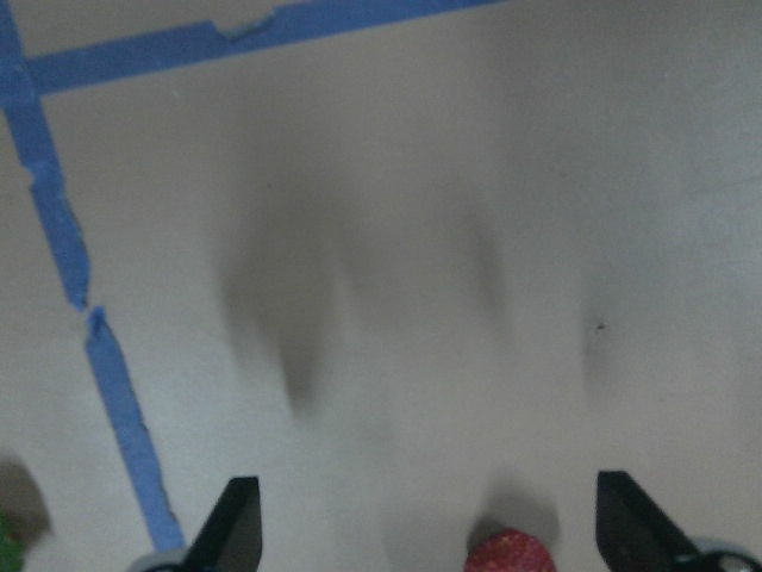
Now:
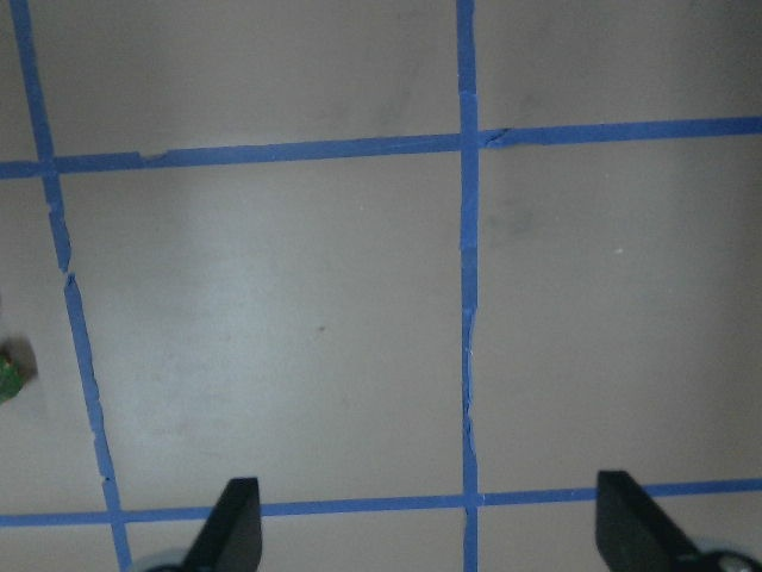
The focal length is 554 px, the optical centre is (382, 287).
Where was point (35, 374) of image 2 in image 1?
[47, 528]
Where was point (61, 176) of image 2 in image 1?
[46, 101]
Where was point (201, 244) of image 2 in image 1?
[361, 204]
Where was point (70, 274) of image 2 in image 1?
[95, 310]
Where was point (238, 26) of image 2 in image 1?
out of view
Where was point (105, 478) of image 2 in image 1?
out of view
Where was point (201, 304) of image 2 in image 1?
[370, 325]
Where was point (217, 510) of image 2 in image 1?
on the gripper
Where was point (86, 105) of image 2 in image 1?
out of view
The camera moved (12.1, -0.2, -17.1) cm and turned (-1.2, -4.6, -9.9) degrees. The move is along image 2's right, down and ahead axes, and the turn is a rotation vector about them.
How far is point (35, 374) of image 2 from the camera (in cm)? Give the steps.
Match in image 1: (47, 528)
Lens distortion: small
Corrected for the turn = (47, 528) rotated by (1.2, 4.6, 9.9) degrees = (74, 450)
Shift in y = 450 - 374 = 76 px
Pixels from centre = 450 - 287 = 163 px
Depth = (focal length · move down - pixels from centre · move ahead) / shift = (554 · (-0.2) - 163 · (-17.1)) / 76 = (-110.8 - (-2787.3)) / 76 = 2676.5 / 76 = 35.2 cm
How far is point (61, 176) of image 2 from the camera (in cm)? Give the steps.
Match in image 1: (46, 101)
Lens distortion: small
Corrected for the turn = (46, 101) rotated by (1.2, 4.6, 9.9) degrees = (138, 46)
Shift in y = 46 - 176 = -130 px
Pixels from centre = 46 - 287 = -241 px
Depth = (focal length · move down - pixels from centre · move ahead) / shift = (554 · (-0.2) - (-241) · (-17.1)) / (-130) = (-110.8 - 4121.1) / (-130) = -4231.9 / (-130) = 32.6 cm
